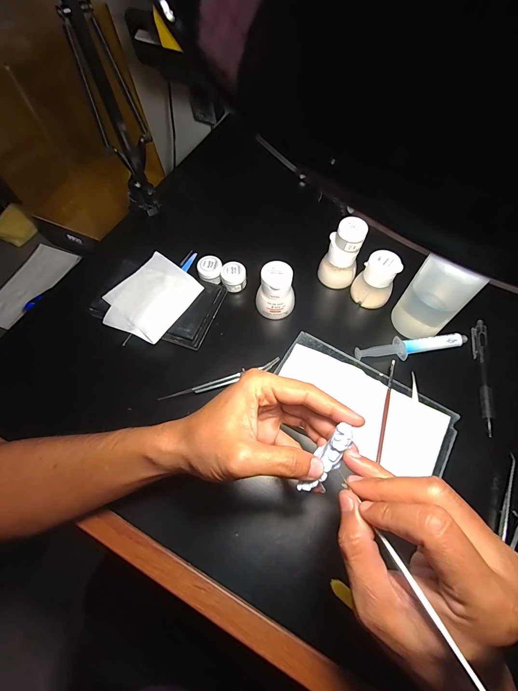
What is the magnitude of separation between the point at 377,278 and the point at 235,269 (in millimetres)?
180

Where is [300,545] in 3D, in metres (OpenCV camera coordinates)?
(0.039, 0.187, 0.291)

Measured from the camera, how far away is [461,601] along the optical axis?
0.487 ft

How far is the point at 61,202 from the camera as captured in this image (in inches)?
26.11

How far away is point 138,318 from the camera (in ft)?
1.25

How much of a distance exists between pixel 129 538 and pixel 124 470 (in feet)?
0.30

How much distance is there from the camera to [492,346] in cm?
37.5

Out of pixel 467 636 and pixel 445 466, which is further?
pixel 445 466

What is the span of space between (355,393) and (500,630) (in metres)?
0.23

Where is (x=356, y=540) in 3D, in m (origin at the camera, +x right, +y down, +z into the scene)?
(0.058, 0.116, 0.185)

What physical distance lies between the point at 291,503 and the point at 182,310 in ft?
0.82

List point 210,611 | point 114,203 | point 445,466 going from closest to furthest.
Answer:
point 210,611 < point 445,466 < point 114,203

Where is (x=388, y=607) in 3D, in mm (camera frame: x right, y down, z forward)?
(72, 145, 172)

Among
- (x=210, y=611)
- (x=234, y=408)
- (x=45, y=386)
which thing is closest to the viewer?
(x=234, y=408)

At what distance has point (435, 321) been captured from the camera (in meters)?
0.36

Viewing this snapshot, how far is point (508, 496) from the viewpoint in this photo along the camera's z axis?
300 millimetres

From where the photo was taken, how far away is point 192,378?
0.36 metres

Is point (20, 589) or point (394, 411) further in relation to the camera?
point (20, 589)

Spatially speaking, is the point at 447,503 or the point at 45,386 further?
the point at 45,386

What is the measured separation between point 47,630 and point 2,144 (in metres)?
1.32

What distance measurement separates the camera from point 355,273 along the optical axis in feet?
1.38

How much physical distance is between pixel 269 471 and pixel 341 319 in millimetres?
315

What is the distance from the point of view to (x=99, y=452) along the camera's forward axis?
24.8 cm
